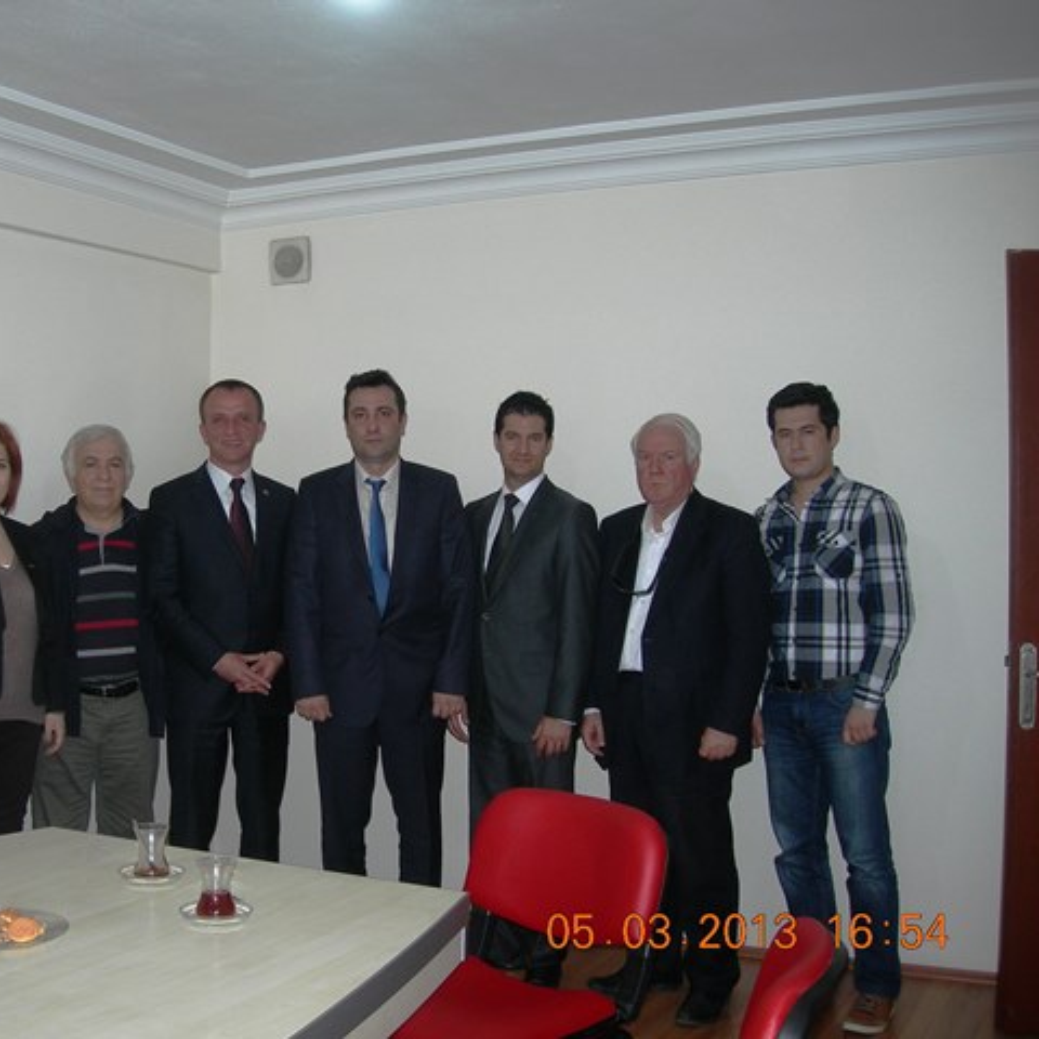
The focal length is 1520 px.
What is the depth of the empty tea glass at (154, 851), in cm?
270.0
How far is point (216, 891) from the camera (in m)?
2.41
